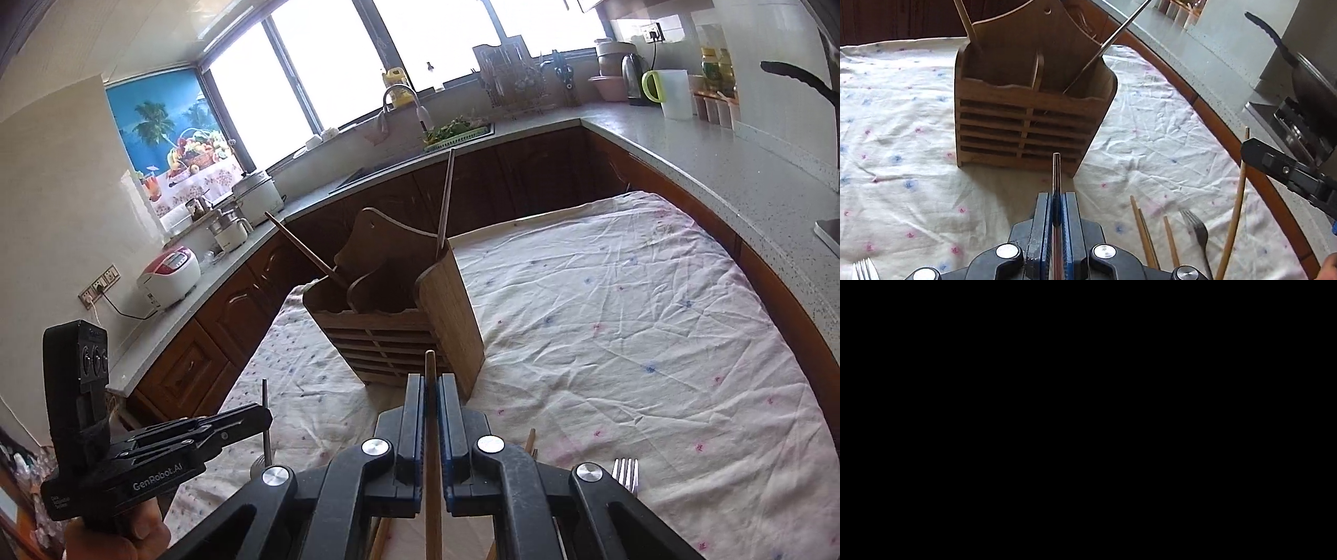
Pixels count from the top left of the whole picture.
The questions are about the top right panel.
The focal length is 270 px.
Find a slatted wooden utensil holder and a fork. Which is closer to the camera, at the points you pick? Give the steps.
Slatted wooden utensil holder: at (1029, 116), depth ≈ 25.3 cm
Fork: at (1199, 231), depth ≈ 28.9 cm
Compare the depths: 25.3 < 28.9
Closer to the camera: slatted wooden utensil holder
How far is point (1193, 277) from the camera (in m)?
0.061
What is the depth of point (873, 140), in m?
0.282
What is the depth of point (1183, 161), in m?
0.404
